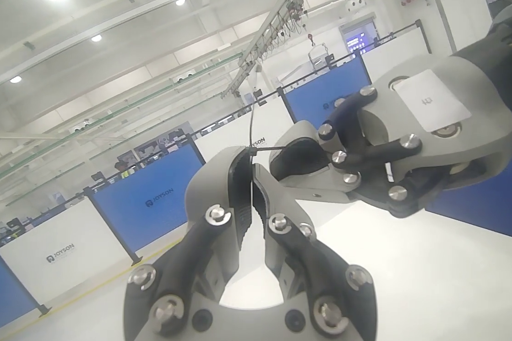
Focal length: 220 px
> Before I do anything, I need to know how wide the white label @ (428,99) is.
about 21 millimetres
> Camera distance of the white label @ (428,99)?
about 108 millimetres
